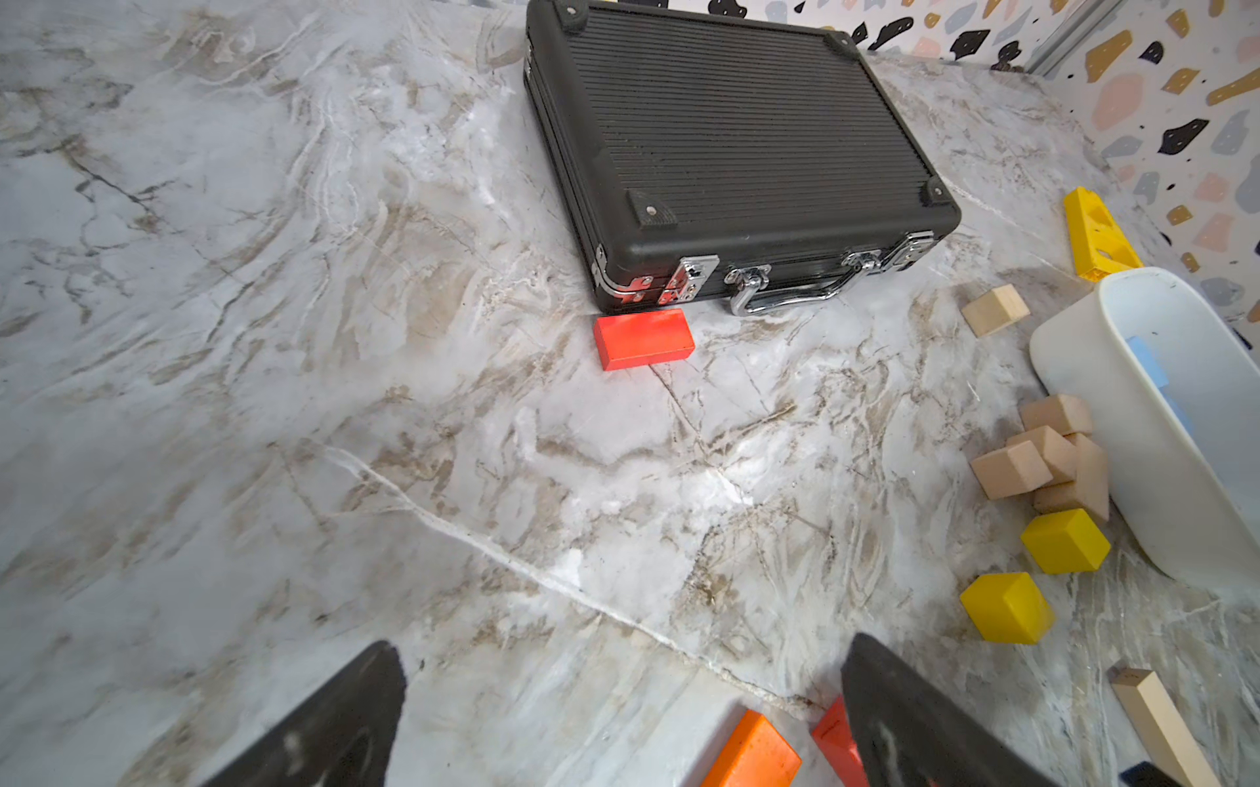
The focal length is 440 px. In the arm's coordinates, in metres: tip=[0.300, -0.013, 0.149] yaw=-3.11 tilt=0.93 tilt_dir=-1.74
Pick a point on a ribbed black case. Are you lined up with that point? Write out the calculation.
Ribbed black case: pixel (736, 149)
Going straight down, the gripper lands at: (548, 643)
Error right in the picture: about 0.098 m
Error up in the picture: about 0.278 m
Picture right, in the arm's axes = (cos(yaw), sin(yaw)) = (cos(-3.11), sin(-3.11)) = (-1.000, -0.032)
Picture up, in the arm's axes = (-sin(yaw), cos(yaw)) = (0.032, -1.000)
Move = error right * picture right + error up * picture up = 0.098 * (-1.000, -0.032) + 0.278 * (0.032, -1.000) = (-0.089, -0.281) m
Target = tip + move = (0.300, -0.013) + (-0.089, -0.281) = (0.211, -0.294) m
Distance to move = sqrt((-0.089)^2 + (-0.281)^2) = 0.295 m
Lined up (within 0.02 m)? 0.295 >= 0.02, so no
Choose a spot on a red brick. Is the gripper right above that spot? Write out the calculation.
Red brick: pixel (644, 339)
Going straight down, the gripper lands at: (548, 643)
Error right in the picture: about 0.047 m
Error up in the picture: about 0.161 m
Picture right, in the arm's axes = (cos(yaw), sin(yaw)) = (cos(-3.11), sin(-3.11)) = (-1.000, -0.032)
Picture up, in the arm's axes = (-sin(yaw), cos(yaw)) = (0.032, -1.000)
Move = error right * picture right + error up * picture up = 0.047 * (-1.000, -0.032) + 0.161 * (0.032, -1.000) = (-0.042, -0.163) m
Target = tip + move = (0.300, -0.013) + (-0.042, -0.163) = (0.258, -0.176) m
Distance to move = sqrt((-0.042)^2 + (-0.163)^2) = 0.168 m
Lined up (within 0.02 m)? 0.168 >= 0.02, so no
